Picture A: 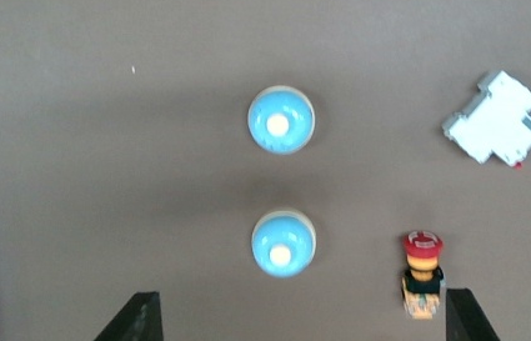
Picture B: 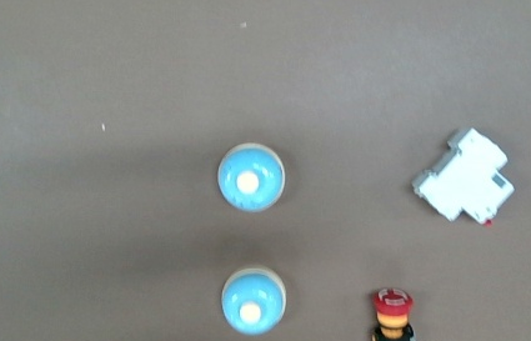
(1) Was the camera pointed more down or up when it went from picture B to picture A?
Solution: Down.
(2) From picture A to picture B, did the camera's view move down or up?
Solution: Up.
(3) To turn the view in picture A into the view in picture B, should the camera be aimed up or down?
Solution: Up.
